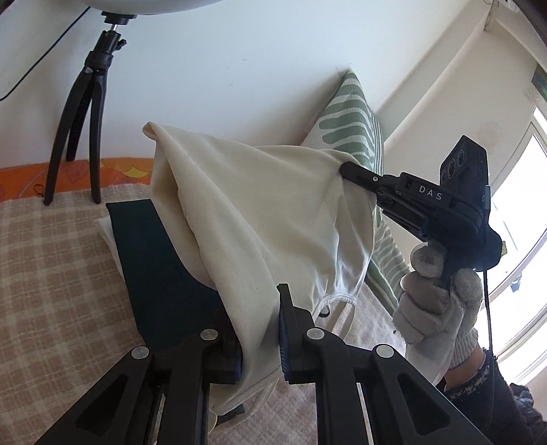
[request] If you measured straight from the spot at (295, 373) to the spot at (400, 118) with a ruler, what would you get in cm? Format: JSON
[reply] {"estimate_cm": 108.5}
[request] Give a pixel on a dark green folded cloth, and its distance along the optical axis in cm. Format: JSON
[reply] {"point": [156, 267], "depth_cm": 15.5}
